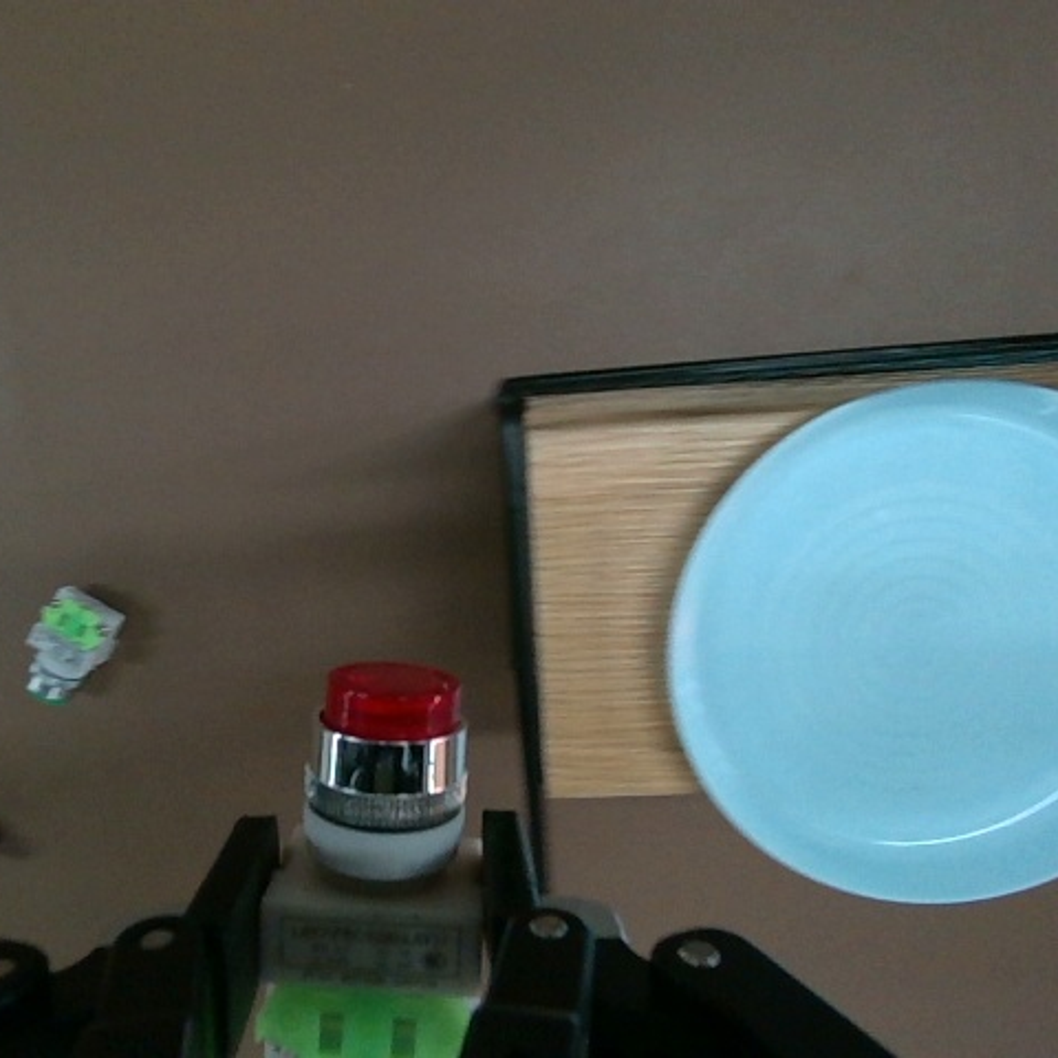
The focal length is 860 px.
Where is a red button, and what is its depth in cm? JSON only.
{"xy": [391, 763], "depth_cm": 14.4}
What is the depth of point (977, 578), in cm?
30.2
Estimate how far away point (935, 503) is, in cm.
29.7
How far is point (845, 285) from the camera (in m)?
0.44
